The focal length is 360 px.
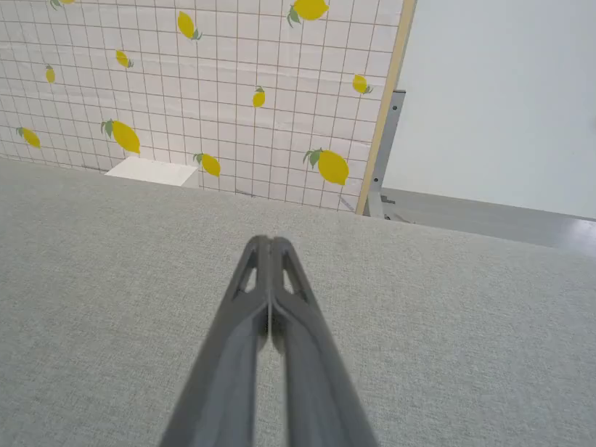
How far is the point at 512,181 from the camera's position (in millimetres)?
1075

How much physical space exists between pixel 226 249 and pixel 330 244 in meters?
0.11

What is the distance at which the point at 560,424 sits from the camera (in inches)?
9.93

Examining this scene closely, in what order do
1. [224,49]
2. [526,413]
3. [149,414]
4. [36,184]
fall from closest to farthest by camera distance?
[149,414] → [526,413] → [36,184] → [224,49]

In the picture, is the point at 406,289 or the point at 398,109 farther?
the point at 398,109

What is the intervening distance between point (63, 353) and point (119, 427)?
7.4 cm

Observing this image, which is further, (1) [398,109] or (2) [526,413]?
(1) [398,109]

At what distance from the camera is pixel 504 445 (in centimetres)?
23.5

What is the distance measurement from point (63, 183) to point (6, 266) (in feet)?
0.59

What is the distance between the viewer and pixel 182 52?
836 millimetres

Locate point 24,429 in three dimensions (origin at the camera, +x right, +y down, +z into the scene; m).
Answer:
(-0.165, 0.126, 0.199)

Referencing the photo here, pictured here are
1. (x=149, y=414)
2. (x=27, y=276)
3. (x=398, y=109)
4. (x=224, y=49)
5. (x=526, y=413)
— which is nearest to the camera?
(x=149, y=414)

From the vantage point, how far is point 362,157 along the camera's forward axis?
3.005 ft

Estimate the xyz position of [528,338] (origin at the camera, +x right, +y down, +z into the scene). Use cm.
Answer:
(18.6, 9.4, 31.4)

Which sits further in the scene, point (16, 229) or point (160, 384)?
point (16, 229)

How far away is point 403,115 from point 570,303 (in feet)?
2.46

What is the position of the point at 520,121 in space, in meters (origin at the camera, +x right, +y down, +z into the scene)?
(0.576, -0.266, 0.984)

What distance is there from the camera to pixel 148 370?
242mm

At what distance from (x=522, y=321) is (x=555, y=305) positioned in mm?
55

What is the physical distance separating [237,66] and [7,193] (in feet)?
1.94

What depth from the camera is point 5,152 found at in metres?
1.08

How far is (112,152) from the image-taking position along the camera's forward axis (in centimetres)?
102.3

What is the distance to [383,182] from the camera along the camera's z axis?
113.2 cm
